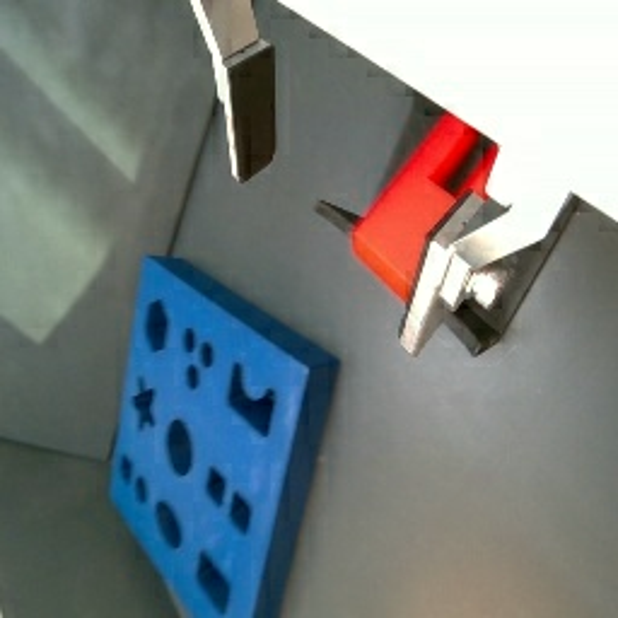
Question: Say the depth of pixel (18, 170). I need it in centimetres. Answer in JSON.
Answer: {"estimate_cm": 39.8}

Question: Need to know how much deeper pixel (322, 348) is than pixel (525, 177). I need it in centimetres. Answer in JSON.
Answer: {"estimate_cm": 25.0}

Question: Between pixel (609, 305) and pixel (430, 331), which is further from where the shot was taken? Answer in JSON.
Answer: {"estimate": "pixel (609, 305)"}

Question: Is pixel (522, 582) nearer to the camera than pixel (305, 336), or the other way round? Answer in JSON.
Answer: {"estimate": "pixel (522, 582)"}

